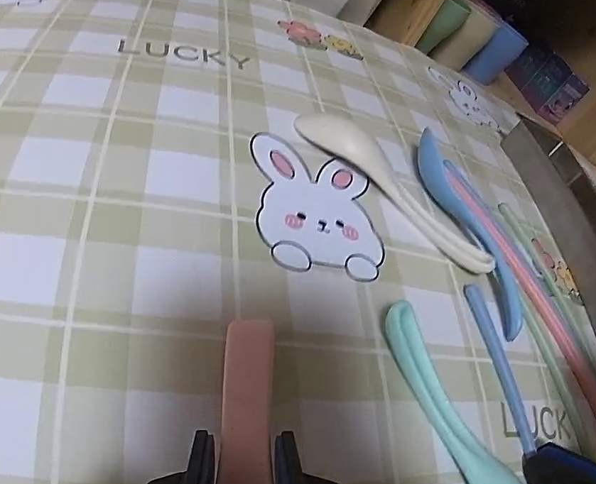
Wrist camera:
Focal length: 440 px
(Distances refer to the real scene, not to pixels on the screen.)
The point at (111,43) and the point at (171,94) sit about 73 millimetres from each other.
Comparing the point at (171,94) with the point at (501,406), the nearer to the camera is the point at (501,406).
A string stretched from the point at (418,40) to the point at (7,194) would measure 504 millimetres.
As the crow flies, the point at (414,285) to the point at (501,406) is 81 millimetres.
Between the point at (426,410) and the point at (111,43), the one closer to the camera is the point at (426,410).
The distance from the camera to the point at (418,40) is 506 millimetres.
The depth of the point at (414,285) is 227 millimetres.
